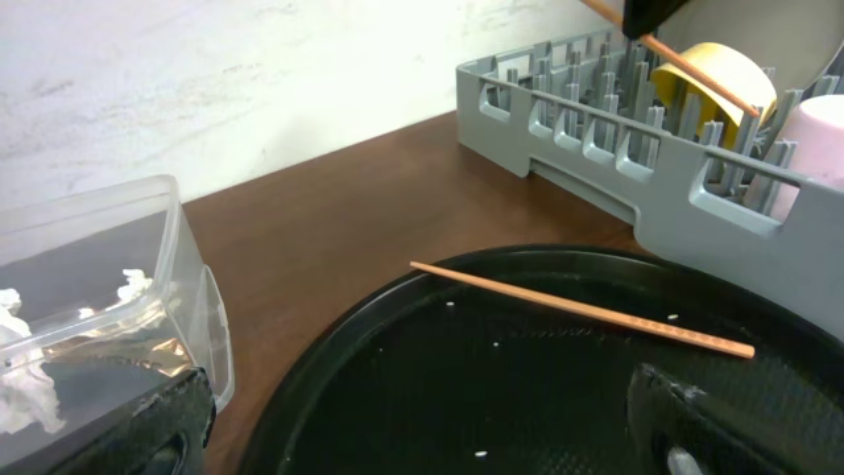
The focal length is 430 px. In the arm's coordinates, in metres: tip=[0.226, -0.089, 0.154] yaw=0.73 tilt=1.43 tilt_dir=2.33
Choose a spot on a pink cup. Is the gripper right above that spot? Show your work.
Pink cup: at (813, 127)
Going straight down, the gripper lands: below the image
Offset right in the image ~ 0.273 m
Offset up in the image ~ 0.239 m
Image right, in the arm's axes = (cos(yaw), sin(yaw)) = (cos(0.73), sin(0.73)) = (0.745, 0.667)
Image up, in the arm's axes = (-sin(yaw), cos(yaw)) = (-0.667, 0.745)
Move = offset right * image right + offset up * image up = 0.273 * (0.745, 0.667) + 0.239 * (-0.667, 0.745) = (0.044, 0.360) m
Goal = tip + move = (0.226, -0.089) + (0.044, 0.360) = (0.270, 0.271) m
Distance to move = sqrt(0.044**2 + 0.360**2) = 0.363 m
Lined up (within 0.02 m)? 0.363 >= 0.02, so no
